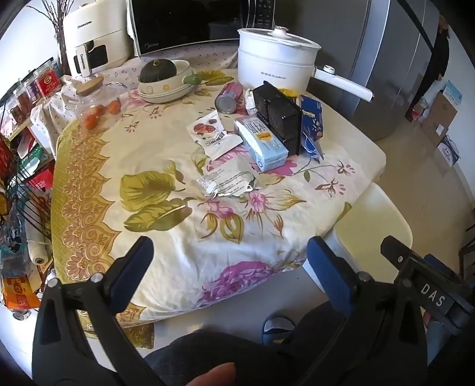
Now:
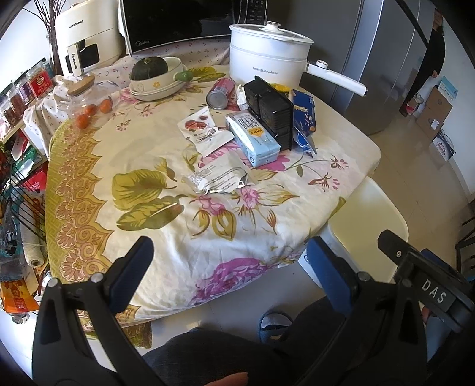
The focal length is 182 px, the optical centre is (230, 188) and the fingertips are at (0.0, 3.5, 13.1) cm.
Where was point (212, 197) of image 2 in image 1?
[221, 200]
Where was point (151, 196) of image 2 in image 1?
[159, 198]
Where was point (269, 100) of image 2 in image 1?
[278, 105]
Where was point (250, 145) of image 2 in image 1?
[258, 149]
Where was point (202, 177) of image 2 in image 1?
[211, 181]
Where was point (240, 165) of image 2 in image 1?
[249, 170]
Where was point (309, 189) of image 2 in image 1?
[316, 194]
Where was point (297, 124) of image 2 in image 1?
[304, 129]
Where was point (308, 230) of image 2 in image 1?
[314, 235]
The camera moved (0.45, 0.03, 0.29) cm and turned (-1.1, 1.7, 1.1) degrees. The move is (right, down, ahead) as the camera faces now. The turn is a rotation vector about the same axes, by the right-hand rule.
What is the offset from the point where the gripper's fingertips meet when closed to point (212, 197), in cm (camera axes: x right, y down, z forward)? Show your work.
Match in image 1: (221, 200)
Lens distortion: small
Corrected for the turn = (221, 200) rotated by (1.1, -1.7, -1.1) degrees = (216, 197)
Parallax in x = 216 − 212 = 4 px, too small to triangulate
Estimated depth ≈ 27.0 cm
Right of the camera = (x − centre x) × depth / focal length = (212 − 230) × 27.0 / 182 = -2.7 cm
Down from the camera = (y − centre y) × depth / focal length = (197 − 188) × 27.0 / 182 = 1.3 cm
Offset = (right, down, depth) − fingertips = (-2.7, 1.3, 27.0) − (0.0, 3.5, 13.1) = (-2.7, -2.2, 13.9) cm
Would the fingertips close on that exact spot? no
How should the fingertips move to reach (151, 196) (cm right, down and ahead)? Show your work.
Match in image 1: (159, 198)
Lens distortion: small
Corrected for the turn = (159, 198) rotated by (1.1, -1.7, -1.1) degrees = (153, 196)
Parallax in x = 153 − 151 = 2 px, too small to triangulate
Estimated depth ≈ 26.4 cm
Right of the camera ≈ -12.2 cm
Down from the camera ≈ 1.2 cm
Offset = (right, down, depth) − fingertips = (-12.2, 1.2, 26.4) − (0.0, 3.5, 13.1) = (-12.2, -2.3, 13.3) cm
Would the fingertips close on that exact spot? no
